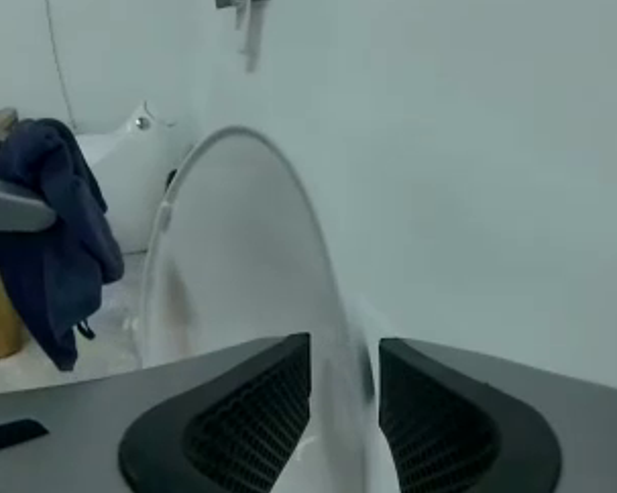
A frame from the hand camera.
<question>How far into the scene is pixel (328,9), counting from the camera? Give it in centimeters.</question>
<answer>Close to 43.6 cm.</answer>
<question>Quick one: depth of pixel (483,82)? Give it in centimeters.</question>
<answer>The depth is 26.9 cm.</answer>
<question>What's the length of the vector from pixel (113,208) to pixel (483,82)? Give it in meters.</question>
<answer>roughly 1.255 m</answer>
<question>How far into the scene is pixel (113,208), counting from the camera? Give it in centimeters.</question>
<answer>The depth is 109.4 cm.</answer>
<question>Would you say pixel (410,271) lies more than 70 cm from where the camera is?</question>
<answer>no</answer>
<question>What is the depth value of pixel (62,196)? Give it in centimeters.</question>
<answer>Approximately 17.1 cm.</answer>
